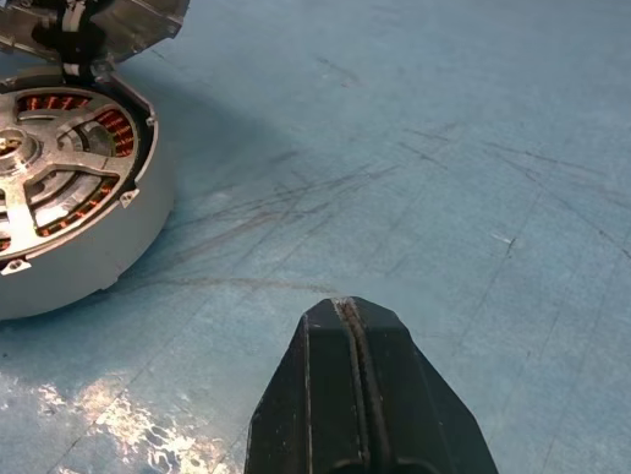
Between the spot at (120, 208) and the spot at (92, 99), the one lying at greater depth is the spot at (92, 99).
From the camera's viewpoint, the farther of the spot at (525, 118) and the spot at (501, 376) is the spot at (525, 118).
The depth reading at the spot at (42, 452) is 12cm.
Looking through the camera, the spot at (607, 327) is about 15cm away.
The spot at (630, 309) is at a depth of 16cm.
